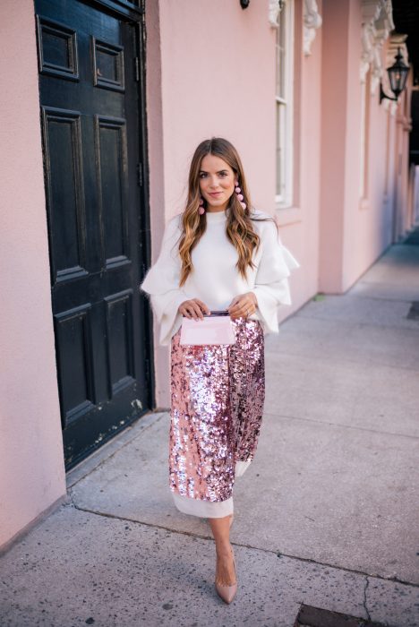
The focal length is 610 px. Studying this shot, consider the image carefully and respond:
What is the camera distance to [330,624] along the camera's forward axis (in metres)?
2.21

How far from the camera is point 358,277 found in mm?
9883

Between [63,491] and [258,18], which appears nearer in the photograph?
[63,491]

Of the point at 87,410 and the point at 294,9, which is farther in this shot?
the point at 294,9

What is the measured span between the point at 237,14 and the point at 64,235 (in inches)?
111

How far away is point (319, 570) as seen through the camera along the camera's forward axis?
2521 millimetres

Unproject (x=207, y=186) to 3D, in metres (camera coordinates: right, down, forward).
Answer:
(-0.01, -0.50, 2.40)

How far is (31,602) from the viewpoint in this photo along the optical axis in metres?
2.34

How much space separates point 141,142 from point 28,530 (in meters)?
2.36

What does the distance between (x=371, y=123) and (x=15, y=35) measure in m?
8.90

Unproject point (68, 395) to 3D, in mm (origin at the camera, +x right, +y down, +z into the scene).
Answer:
(-764, 444, 3295)

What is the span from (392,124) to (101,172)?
11711 mm

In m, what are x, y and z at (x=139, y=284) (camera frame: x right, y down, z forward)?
(-0.46, -0.19, 3.99)

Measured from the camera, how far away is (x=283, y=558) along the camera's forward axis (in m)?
2.61

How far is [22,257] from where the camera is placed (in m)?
2.65

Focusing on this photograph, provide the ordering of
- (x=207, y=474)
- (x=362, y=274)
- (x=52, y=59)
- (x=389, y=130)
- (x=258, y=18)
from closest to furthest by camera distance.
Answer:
(x=207, y=474) < (x=52, y=59) < (x=258, y=18) < (x=362, y=274) < (x=389, y=130)

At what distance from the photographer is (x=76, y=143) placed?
3.19 m

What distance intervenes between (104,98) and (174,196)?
79cm

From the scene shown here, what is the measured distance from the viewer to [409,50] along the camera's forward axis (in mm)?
15086

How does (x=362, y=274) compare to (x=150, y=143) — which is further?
(x=362, y=274)

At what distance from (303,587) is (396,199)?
14.8 metres

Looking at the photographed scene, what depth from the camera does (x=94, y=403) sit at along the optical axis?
3.54 meters

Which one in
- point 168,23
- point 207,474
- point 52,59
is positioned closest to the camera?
point 207,474
